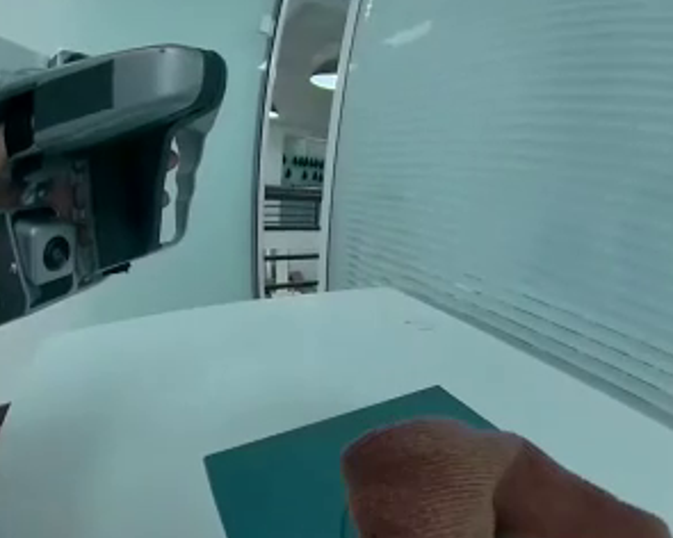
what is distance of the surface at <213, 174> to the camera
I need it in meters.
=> 1.641 meters
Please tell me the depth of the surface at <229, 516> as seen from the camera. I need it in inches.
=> 4.9 inches
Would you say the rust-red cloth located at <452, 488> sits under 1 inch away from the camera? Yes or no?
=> no
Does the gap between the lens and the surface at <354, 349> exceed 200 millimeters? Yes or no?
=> yes
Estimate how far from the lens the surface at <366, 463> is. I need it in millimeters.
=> 75 millimeters
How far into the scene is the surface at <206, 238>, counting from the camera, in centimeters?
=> 165.7 centimeters
